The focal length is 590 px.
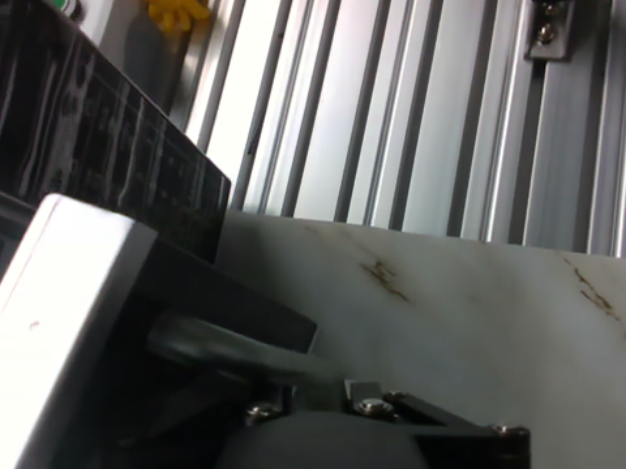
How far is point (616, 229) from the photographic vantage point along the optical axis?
15.75 inches

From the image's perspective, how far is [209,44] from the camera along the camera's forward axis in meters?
0.49

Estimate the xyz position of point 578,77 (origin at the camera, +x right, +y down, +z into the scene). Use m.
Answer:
(0.192, -0.114, 0.422)

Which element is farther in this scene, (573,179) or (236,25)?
(236,25)

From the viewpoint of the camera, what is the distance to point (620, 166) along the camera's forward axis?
406 mm

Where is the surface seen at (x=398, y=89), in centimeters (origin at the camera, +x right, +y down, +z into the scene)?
(6.6, -11.2, 45.0)

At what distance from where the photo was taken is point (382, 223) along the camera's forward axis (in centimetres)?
43.6

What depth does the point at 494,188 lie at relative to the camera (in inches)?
16.62

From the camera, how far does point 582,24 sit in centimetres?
42.7

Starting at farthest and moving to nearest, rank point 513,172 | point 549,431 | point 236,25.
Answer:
point 236,25
point 513,172
point 549,431

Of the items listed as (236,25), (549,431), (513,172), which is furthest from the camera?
(236,25)

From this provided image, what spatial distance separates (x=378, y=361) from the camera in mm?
419

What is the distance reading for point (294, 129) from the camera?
1.522 ft

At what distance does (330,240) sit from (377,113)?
104 millimetres

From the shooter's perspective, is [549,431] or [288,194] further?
[288,194]

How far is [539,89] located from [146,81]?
307mm

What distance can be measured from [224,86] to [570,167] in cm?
27.3

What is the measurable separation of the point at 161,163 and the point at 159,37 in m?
0.22

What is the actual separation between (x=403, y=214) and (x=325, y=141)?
84 millimetres

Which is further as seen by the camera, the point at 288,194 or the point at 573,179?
the point at 288,194

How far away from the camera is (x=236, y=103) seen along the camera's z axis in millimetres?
478

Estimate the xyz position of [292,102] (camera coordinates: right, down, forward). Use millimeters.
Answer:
(-16, -105, 468)

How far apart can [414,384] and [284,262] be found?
0.13 m
